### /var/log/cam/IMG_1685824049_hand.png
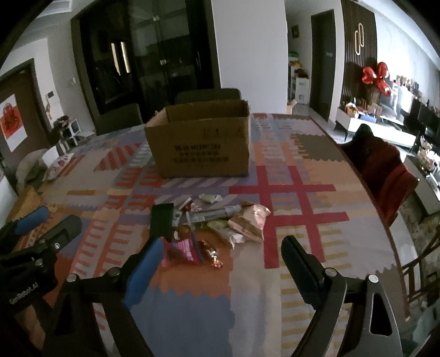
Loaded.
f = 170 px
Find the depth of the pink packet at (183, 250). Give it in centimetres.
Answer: 26.0 cm
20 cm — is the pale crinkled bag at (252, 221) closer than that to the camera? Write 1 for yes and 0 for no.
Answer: 0
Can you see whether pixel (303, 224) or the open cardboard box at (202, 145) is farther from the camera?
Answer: the open cardboard box at (202, 145)
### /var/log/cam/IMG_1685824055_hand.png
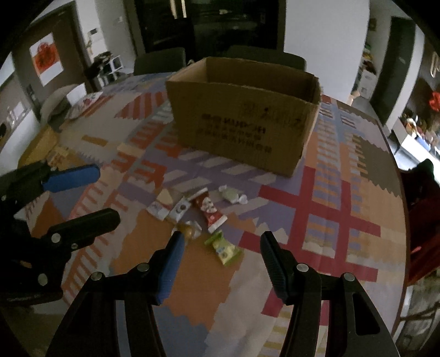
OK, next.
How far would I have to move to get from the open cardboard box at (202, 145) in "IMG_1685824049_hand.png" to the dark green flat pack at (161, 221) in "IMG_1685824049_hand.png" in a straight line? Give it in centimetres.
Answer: 17.8 cm
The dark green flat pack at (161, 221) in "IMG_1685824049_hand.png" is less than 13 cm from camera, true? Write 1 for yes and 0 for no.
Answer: 0
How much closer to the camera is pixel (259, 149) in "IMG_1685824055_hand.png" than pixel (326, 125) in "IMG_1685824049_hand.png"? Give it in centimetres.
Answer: 202.5 cm
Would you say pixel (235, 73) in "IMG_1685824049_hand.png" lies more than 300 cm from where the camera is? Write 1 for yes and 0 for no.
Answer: 0
